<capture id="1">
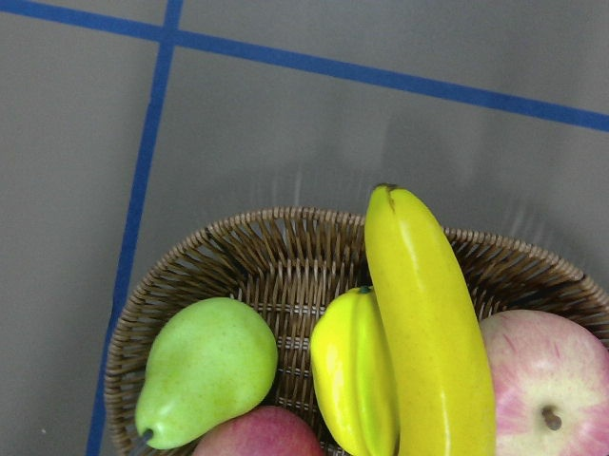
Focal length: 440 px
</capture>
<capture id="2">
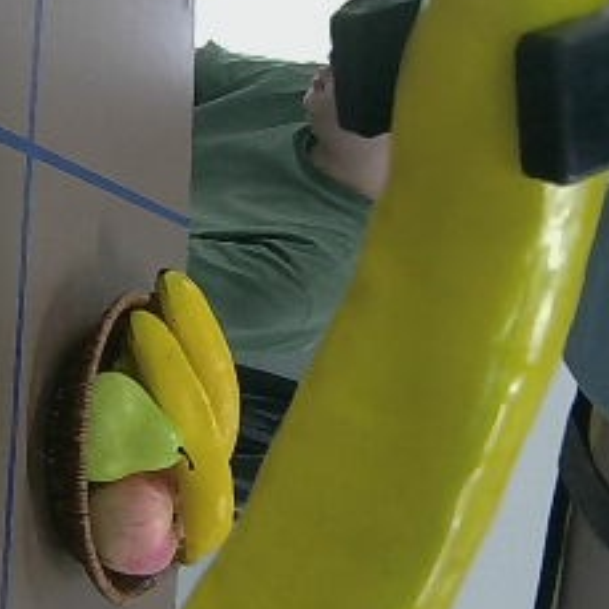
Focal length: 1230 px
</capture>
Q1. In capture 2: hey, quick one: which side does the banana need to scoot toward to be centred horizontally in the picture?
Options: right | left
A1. right

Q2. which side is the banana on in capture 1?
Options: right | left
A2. right

